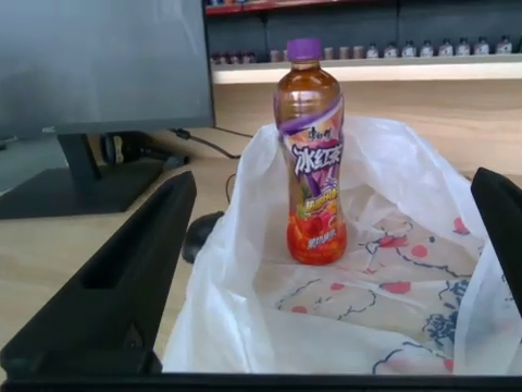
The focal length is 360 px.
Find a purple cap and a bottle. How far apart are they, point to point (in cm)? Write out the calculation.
Purple cap: pixel (303, 47), depth ≈ 30.1 cm
Bottle: pixel (308, 98), depth ≈ 30.2 cm
Offset in the image plane ≈ 4.3 cm
Depth offset = 30.2 − 30.1 = 0.1 cm
Straight-line distance = √(offset in the image plane² + depth offset²) = √(4.3² + 0.1²) = 4.3 cm
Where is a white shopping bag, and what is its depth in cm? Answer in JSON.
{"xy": [405, 310], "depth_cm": 30.5}
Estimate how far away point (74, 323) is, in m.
0.066
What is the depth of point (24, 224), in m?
0.506
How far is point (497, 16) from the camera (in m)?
1.637
